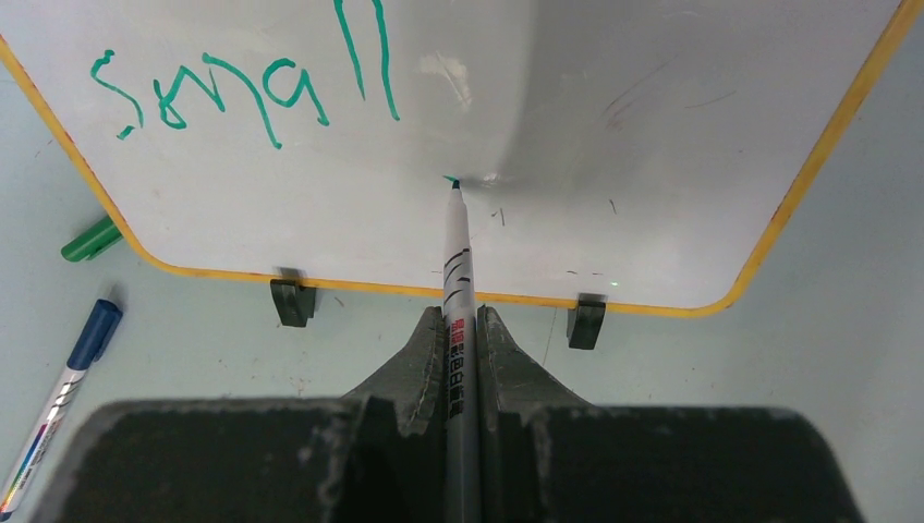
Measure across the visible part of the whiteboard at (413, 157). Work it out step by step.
Real span: about 30.0 cm
Opposite edges: (72, 157), (825, 157)
Span in the image = 825 - 72 = 753 px
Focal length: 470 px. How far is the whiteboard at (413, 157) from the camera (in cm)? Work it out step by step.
Distance = focal length * real span / span in the image = 470 * 30.0 / 753 = 18.7 cm
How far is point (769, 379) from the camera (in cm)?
24.4
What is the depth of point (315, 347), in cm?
26.5
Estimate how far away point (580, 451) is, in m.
0.03
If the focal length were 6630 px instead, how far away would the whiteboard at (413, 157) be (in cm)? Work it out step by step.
Distance = focal length * real span / span in the image = 6630 * 30.0 / 753 = 264.1 cm
